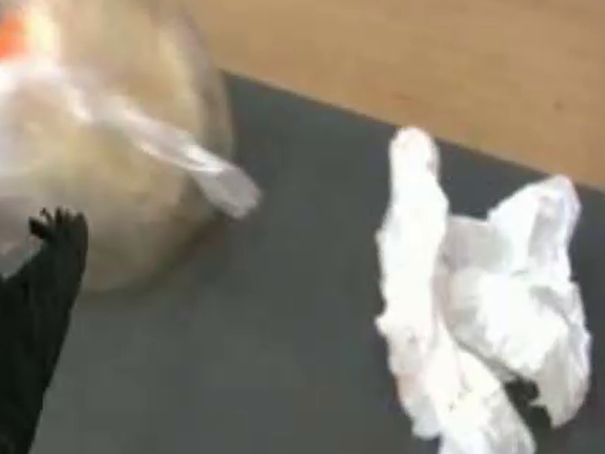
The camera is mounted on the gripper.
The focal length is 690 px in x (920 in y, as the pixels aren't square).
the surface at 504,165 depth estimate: 31.4 cm
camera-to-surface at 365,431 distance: 21.8 cm
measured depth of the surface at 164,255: 24.4 cm
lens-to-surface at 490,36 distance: 40.5 cm
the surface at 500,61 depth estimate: 38.5 cm
